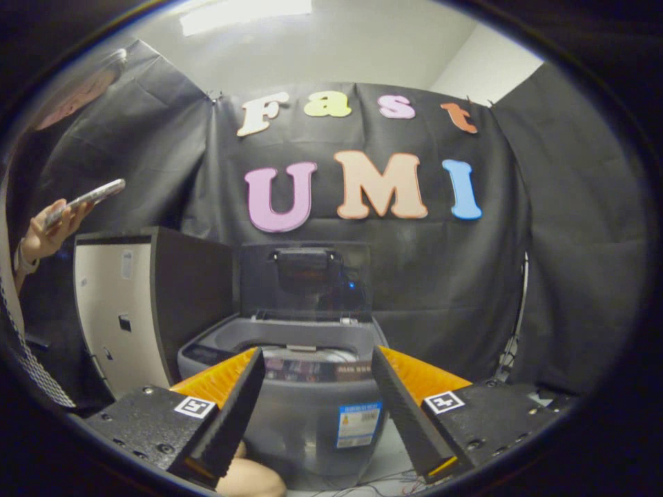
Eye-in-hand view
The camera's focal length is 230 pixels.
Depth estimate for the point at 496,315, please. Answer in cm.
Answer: approximately 71.1 cm
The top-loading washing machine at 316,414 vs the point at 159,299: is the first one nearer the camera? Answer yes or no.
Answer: yes
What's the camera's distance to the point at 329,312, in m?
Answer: approximately 0.522 m
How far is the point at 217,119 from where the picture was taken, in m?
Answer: approximately 0.827 m
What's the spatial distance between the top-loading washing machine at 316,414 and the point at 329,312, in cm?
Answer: approximately 30.7 cm
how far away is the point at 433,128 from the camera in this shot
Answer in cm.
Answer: approximately 80.0 cm
